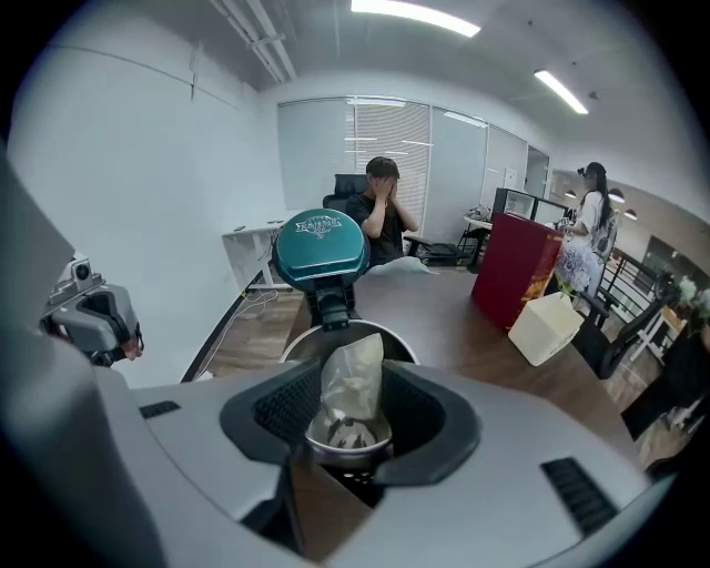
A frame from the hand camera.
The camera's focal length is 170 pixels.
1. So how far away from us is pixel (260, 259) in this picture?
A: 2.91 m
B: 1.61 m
B
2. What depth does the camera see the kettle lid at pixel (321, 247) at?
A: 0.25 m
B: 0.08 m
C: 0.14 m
C
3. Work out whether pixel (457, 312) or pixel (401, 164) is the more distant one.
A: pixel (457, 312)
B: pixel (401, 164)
B
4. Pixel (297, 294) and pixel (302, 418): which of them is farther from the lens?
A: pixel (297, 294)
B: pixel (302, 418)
A
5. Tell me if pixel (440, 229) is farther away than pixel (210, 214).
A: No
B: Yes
B
